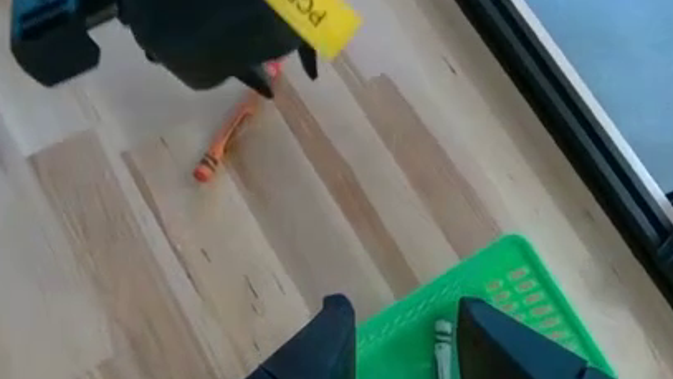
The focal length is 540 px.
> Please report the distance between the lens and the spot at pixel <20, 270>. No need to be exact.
Its depth is about 28 centimetres.
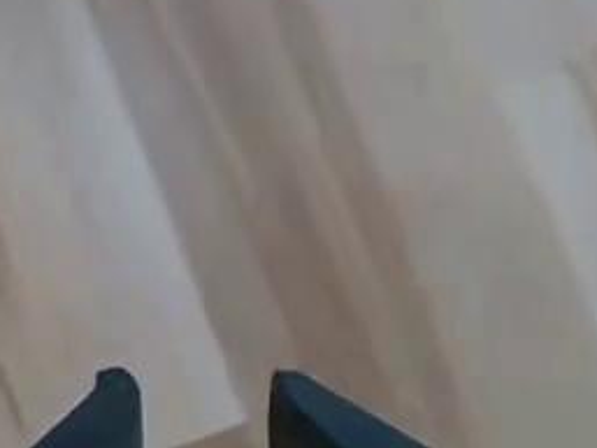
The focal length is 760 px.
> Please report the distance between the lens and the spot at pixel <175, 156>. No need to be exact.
Its depth is about 20 centimetres.
